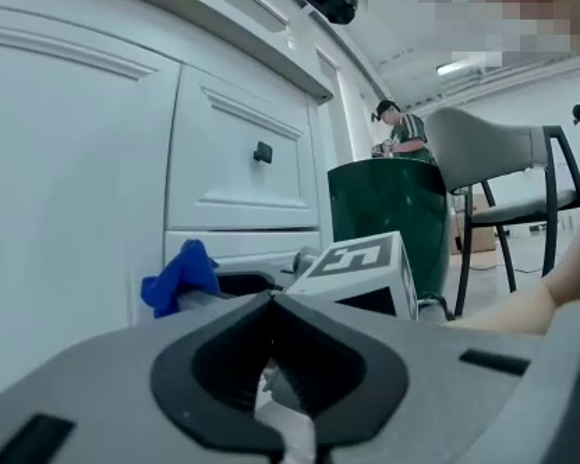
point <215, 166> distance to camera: 26.1 cm.
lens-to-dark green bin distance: 84.2 cm.
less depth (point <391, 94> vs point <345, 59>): Point <345, 59>.
